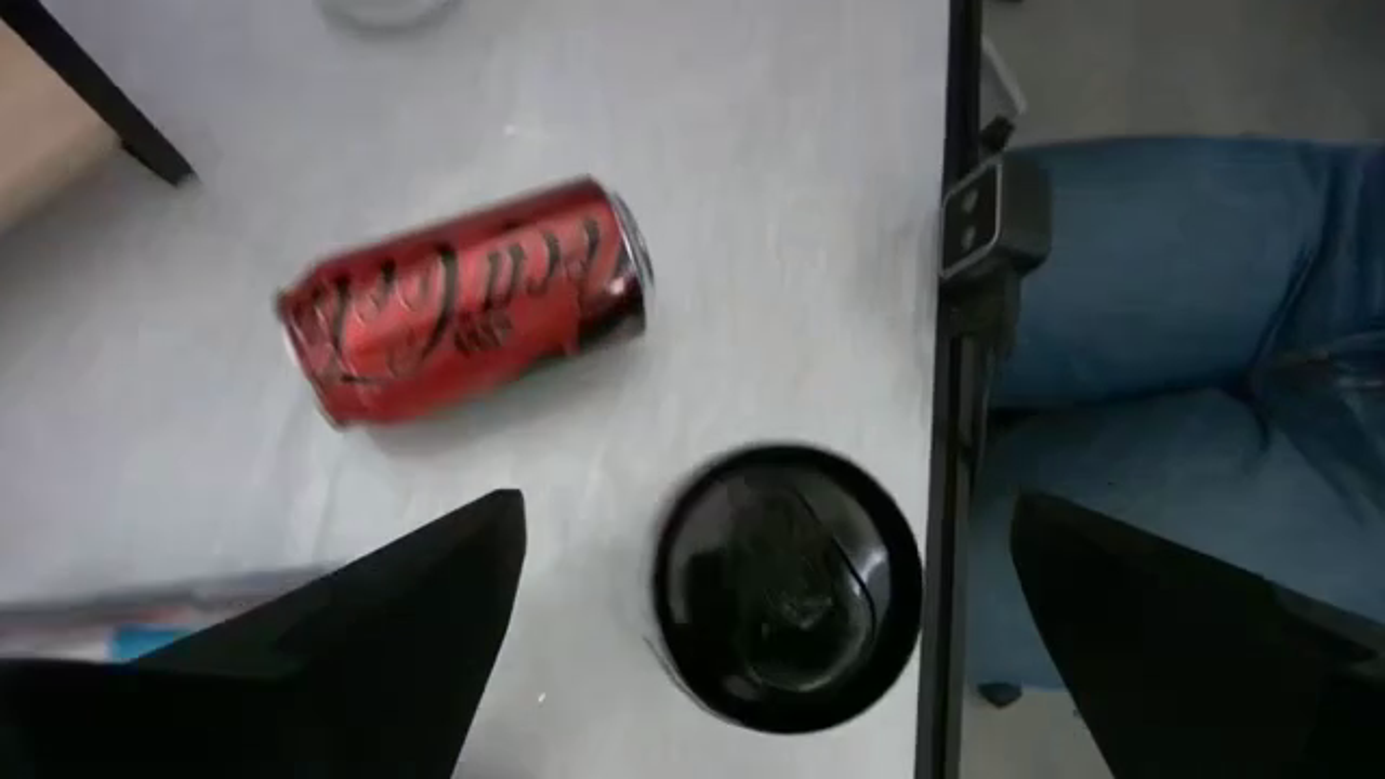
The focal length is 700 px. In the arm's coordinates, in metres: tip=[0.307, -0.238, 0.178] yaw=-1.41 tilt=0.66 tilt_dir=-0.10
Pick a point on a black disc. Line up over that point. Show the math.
Black disc: at (790, 585)
Going straight down, the gripper lands at: (717, 536)
Offset right in the picture ≈ 0.014 m
Offset up in the picture ≈ -0.009 m
Picture right, in the arm's axes = (cos(yaw), sin(yaw)) = (cos(-1.41), sin(-1.41)) = (0.160, -0.987)
Picture up, in the arm's axes = (-sin(yaw), cos(yaw)) = (0.987, 0.160)
Move = offset right · picture right + offset up · picture up = 0.014 · (0.160, -0.987) + (-0.009) · (0.987, 0.160) = (-0.007, -0.015) m
Target = tip + move = (0.307, -0.238) + (-0.007, -0.015) = (0.300, -0.253) m
Distance to move = √((-0.007)² + (-0.015)²) = 0.017 m
Already lined up (within 0.02 m)? 0.017 < 0.02, so yes
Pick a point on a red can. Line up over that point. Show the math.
Red can: at (468, 304)
Going straight down, the gripper lands at: (717, 536)
Offset right in the picture ≈ -0.064 m
Offset up in the picture ≈ 0.079 m
Picture right, in the arm's axes = (cos(yaw), sin(yaw)) = (cos(-1.41), sin(-1.41)) = (0.160, -0.987)
Picture up, in the arm's axes = (-sin(yaw), cos(yaw)) = (0.987, 0.160)
Move = offset right · picture right + offset up · picture up = -0.064 · (0.160, -0.987) + 0.079 · (0.987, 0.160) = (0.068, 0.076) m
Target = tip + move = (0.307, -0.238) + (0.068, 0.076) = (0.375, -0.162) m
Distance to move = √(0.068² + 0.076²) = 0.102 m
Already lined up (within 0.02 m)? 0.102 ≥ 0.02, so no
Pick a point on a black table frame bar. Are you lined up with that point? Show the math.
Black table frame bar: at (951, 433)
Going straight down, the gripper lands at: (717, 536)
Offset right in the picture ≈ 0.140 m
Offset up in the picture ≈ 0.060 m
Picture right, in the arm's axes = (cos(yaw), sin(yaw)) = (cos(-1.41), sin(-1.41)) = (0.160, -0.987)
Picture up, in the arm's axes = (-sin(yaw), cos(yaw)) = (0.987, 0.160)
Move = offset right · picture right + offset up · picture up = 0.140 · (0.160, -0.987) + 0.060 · (0.987, 0.160) = (0.082, -0.129) m
Target = tip + move = (0.307, -0.238) + (0.082, -0.129) = (0.389, -0.367) m
Distance to move = √(0.082² + (-0.129)²) = 0.153 m
Lined up (within 0.02 m)? 0.153 ≥ 0.02, so no
